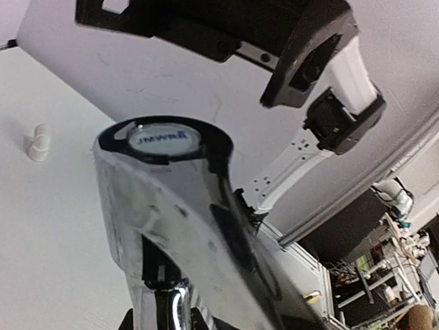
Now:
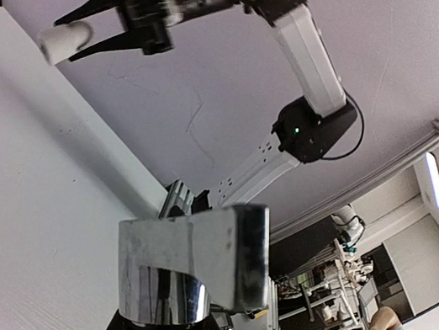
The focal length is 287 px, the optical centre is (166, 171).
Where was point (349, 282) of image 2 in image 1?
[407, 259]
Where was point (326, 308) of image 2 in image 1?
[388, 289]
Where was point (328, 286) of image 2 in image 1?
[386, 266]
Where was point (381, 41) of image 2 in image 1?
[380, 3]
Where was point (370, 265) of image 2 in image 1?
[426, 238]
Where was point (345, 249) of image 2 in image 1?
[399, 225]
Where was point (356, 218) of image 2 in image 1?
[403, 191]
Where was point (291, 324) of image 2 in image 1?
[353, 310]
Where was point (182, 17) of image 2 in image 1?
moved
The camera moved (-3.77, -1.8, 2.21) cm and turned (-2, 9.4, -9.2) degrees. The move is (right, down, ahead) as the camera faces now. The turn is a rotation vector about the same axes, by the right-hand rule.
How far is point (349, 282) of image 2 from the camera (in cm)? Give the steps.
In image 1: (407, 259)
Lens distortion: too large to triangulate
Estimated depth ≈ 212.0 cm
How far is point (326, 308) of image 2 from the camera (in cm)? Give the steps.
In image 1: (388, 289)
Lens distortion: too large to triangulate
Estimated depth ≈ 226.4 cm
